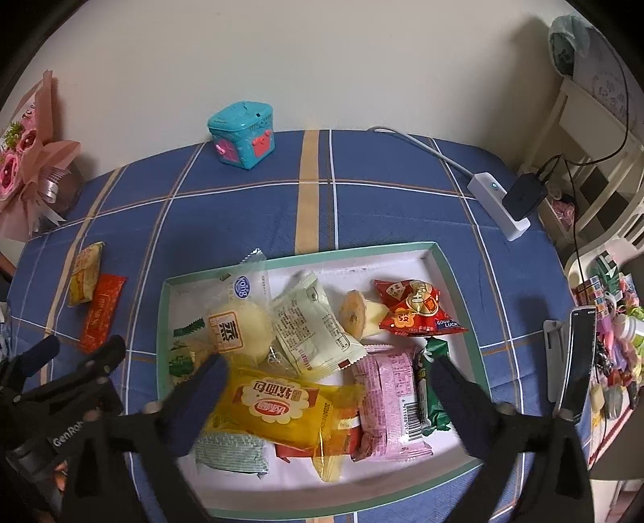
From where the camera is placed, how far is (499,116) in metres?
0.321

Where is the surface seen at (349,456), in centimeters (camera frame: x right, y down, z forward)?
(2.0, 14.9, 17.5)

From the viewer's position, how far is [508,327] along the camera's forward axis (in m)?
0.231

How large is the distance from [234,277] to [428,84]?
433 millimetres

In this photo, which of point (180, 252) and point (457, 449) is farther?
point (180, 252)

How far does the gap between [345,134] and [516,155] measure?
41.5 cm

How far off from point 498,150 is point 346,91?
36.1cm

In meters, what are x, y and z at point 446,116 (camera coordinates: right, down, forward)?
(0.227, -0.317, 0.348)

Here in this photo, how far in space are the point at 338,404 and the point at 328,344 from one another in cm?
5.4

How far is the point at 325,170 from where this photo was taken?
0.323 metres

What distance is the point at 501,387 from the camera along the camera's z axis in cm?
20.1

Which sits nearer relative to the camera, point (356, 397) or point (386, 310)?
point (356, 397)

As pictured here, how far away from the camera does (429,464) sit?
0.169m

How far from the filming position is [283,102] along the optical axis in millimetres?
332

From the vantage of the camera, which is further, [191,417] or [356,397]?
[356,397]

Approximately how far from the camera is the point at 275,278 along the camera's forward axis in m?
0.245

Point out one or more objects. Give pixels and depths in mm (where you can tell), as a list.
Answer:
- stand (552,362)
- yellow packet (281,406): 132 mm
- white power strip (499,201): 285 mm
- pink packet (387,403): 162 mm
- red bag (418,309): 189 mm
- teal toy box (243,134): 271 mm

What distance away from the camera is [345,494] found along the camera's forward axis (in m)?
0.158
